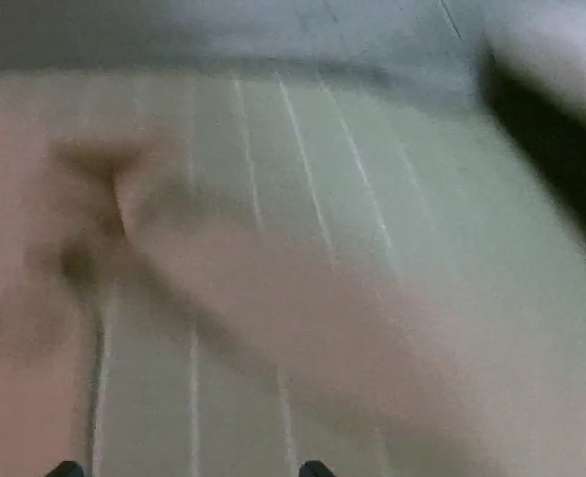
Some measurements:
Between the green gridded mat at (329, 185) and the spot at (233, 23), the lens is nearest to the green gridded mat at (329, 185).
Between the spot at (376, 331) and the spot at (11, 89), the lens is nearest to the spot at (376, 331).
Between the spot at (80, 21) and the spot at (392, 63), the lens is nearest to the spot at (80, 21).
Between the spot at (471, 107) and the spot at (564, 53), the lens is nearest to the spot at (564, 53).
